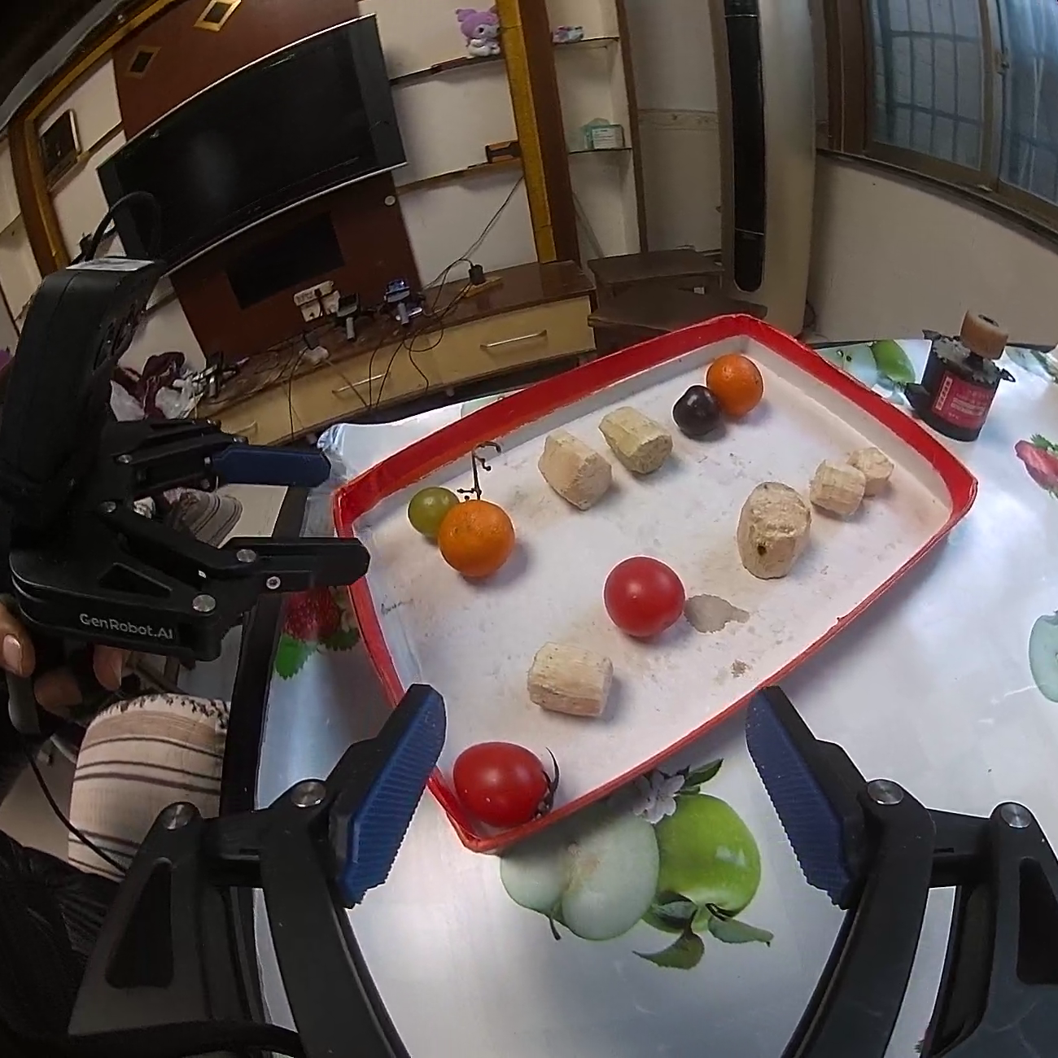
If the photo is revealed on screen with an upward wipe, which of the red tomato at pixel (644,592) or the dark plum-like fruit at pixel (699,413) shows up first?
the red tomato

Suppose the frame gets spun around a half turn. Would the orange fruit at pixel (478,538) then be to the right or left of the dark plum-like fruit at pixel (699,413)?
right

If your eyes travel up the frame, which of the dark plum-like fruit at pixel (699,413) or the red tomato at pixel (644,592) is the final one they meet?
the dark plum-like fruit

